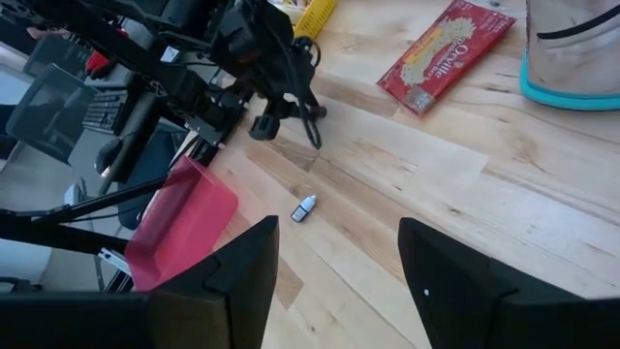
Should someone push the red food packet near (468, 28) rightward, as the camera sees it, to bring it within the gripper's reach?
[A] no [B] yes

[A] no

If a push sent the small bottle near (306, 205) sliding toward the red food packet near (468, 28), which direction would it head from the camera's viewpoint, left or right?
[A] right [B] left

[A] right

